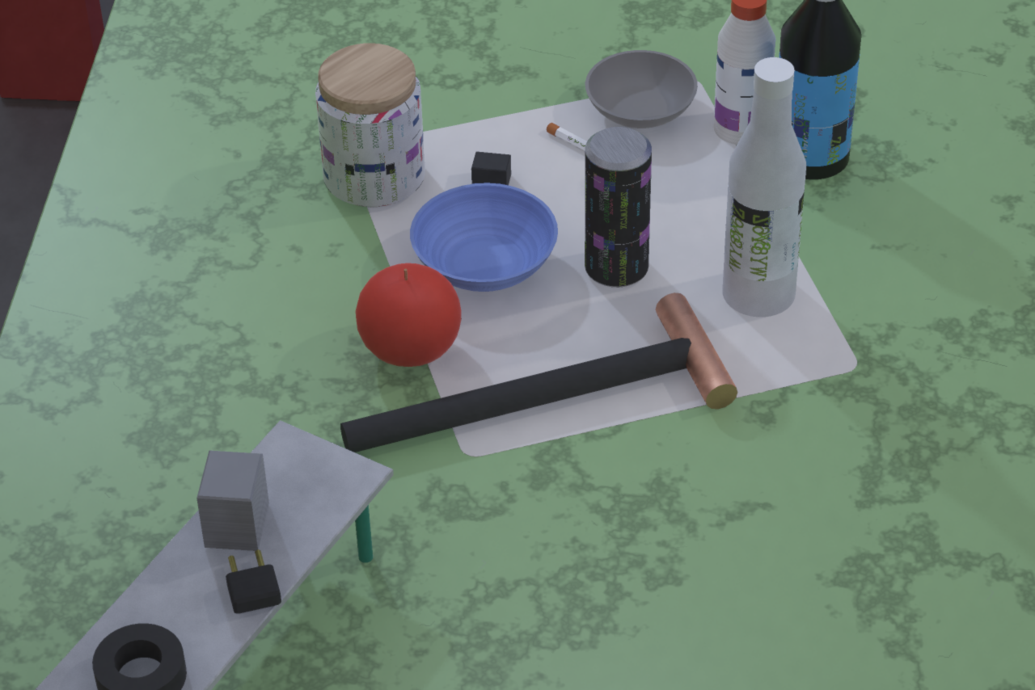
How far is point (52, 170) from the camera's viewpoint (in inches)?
138.28

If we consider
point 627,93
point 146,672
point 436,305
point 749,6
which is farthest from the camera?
point 627,93

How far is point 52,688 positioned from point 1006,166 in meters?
0.960

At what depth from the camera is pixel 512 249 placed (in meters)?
2.087

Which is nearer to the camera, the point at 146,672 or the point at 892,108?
the point at 146,672

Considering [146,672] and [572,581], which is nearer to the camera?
[146,672]

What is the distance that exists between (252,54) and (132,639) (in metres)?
0.767

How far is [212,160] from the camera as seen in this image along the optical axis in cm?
218.3

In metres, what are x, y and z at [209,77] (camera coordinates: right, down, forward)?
(-0.279, -0.243, 2.266)

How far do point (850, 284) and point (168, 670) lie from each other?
695mm

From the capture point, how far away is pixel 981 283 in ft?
6.737

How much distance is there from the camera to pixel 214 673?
1682 mm

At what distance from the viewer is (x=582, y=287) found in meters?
2.058

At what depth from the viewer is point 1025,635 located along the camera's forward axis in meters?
1.790

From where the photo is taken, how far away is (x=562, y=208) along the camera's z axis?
6.985 feet

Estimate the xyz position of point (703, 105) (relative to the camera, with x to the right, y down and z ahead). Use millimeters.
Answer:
(165, -214, 2225)

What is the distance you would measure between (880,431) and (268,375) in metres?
0.486

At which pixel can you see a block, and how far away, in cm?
(491,168), 213.1 cm
